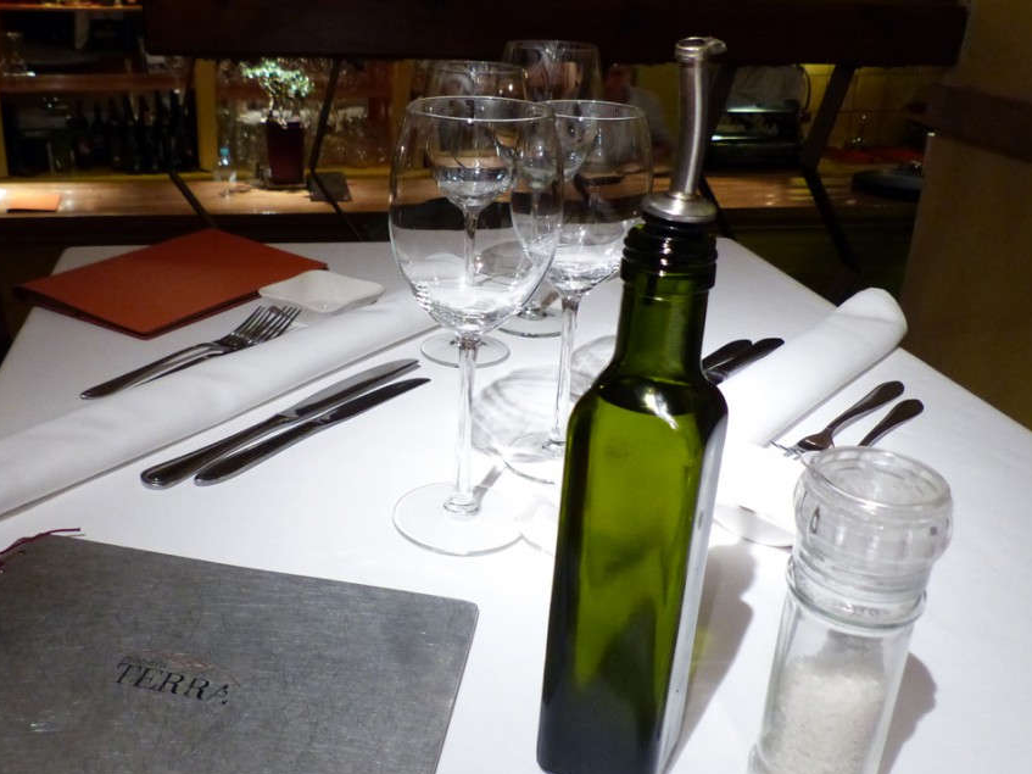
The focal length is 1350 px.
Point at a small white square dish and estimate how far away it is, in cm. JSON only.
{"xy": [322, 293], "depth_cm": 94.6}
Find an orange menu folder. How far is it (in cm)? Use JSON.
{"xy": [167, 283], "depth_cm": 96.2}
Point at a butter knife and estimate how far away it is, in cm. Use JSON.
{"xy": [274, 423], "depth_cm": 75.5}
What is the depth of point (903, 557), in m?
0.466
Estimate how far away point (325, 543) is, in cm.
65.7
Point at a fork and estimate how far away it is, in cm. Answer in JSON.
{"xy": [200, 352], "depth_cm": 84.2}
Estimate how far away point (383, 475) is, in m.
0.717
